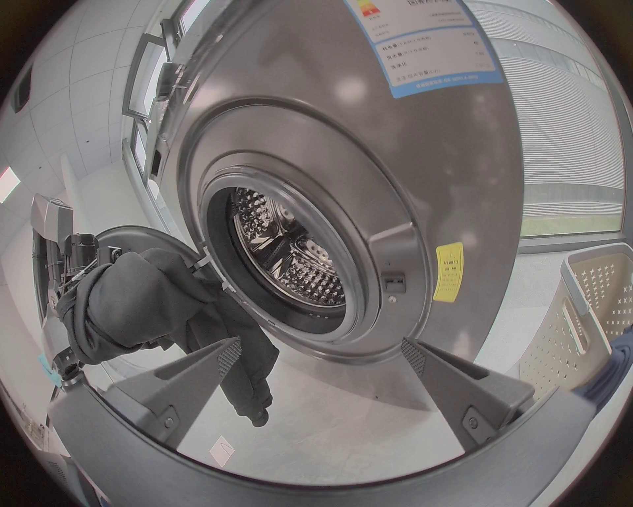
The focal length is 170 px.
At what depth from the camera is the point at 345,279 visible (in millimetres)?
173

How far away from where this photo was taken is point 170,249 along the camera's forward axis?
0.302 m

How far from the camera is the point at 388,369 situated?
0.756 feet

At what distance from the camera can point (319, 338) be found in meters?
0.285

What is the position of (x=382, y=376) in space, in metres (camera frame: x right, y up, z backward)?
(0.119, -0.221, -0.253)

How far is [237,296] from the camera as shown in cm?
41.2

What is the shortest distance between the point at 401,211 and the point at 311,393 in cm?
61.1

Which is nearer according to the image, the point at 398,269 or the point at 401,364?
the point at 398,269

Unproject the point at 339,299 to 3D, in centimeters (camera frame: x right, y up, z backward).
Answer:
(4.9, -10.2, -36.3)

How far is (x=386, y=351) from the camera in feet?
0.692

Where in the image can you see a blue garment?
(613, 373)

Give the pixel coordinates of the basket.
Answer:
[593,297]

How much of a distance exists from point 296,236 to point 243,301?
29.6 cm

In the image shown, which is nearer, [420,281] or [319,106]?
[319,106]

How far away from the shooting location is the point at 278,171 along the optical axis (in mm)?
147

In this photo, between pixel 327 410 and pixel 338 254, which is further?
pixel 327 410

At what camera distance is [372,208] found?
0.122 metres

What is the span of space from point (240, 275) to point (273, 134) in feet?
1.070
